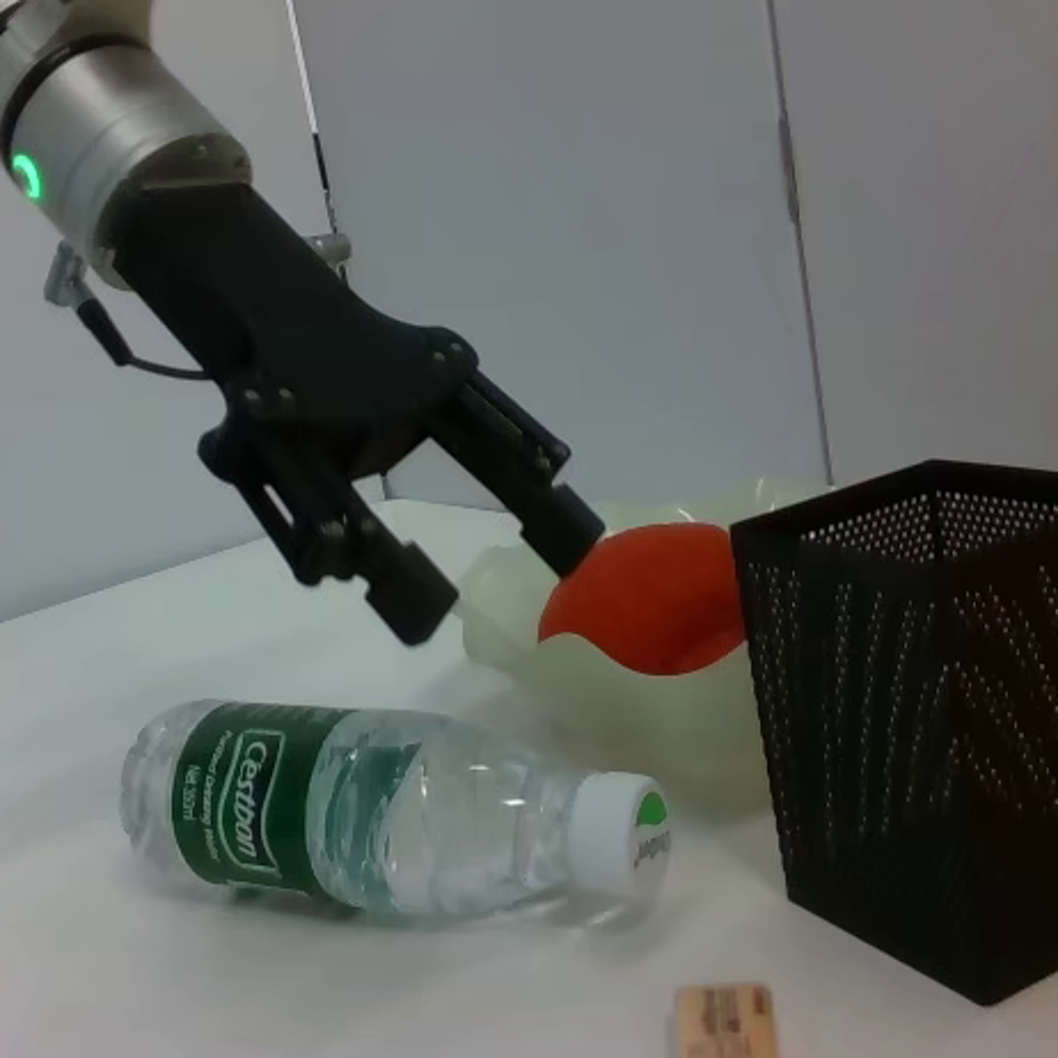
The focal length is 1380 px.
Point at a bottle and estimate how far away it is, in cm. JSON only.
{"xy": [372, 809], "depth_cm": 37.4}
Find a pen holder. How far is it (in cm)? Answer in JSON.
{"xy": [944, 717], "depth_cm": 31.3}
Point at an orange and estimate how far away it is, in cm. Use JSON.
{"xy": [658, 603], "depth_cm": 50.9}
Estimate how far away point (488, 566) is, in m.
0.58
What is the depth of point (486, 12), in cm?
79.1
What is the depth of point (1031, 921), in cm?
32.7
